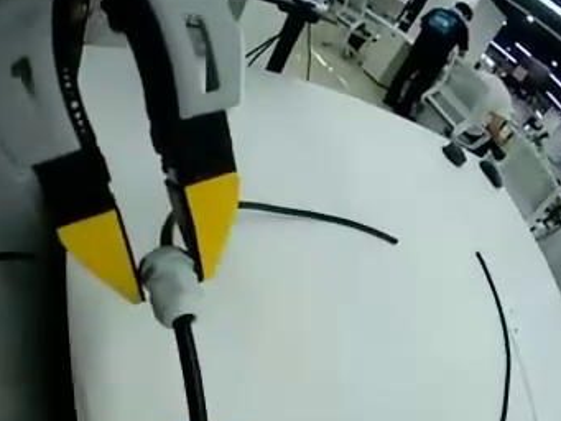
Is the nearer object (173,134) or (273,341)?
(173,134)

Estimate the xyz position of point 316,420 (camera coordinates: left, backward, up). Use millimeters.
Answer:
(-31, -208, -141)

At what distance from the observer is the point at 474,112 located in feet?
7.984

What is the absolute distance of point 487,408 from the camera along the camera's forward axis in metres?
0.309

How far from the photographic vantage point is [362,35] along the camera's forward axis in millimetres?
4460

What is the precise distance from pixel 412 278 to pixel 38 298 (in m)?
0.357

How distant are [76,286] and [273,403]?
0.150 m

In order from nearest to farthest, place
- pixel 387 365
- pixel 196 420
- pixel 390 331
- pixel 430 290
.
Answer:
pixel 196 420 < pixel 387 365 < pixel 390 331 < pixel 430 290

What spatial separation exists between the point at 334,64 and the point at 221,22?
4.260 metres

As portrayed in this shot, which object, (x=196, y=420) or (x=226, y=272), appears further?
(x=226, y=272)

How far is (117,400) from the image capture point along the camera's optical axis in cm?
15.6

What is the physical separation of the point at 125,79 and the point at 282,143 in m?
0.201

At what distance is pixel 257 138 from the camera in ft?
1.295

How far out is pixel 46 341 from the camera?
160mm

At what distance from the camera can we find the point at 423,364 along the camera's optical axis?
0.966 ft

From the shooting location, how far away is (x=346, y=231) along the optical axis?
0.358 metres

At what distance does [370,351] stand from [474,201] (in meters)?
0.560

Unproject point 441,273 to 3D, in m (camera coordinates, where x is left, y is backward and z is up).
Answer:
(-0.211, -0.411, -0.070)

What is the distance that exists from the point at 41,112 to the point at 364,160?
1.506 feet

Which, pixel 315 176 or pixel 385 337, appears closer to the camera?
pixel 385 337

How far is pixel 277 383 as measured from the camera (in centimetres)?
21.2

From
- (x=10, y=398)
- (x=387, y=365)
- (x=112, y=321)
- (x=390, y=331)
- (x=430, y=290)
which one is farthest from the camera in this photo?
(x=430, y=290)

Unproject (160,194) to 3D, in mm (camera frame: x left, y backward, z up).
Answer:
(96, -271, 15)
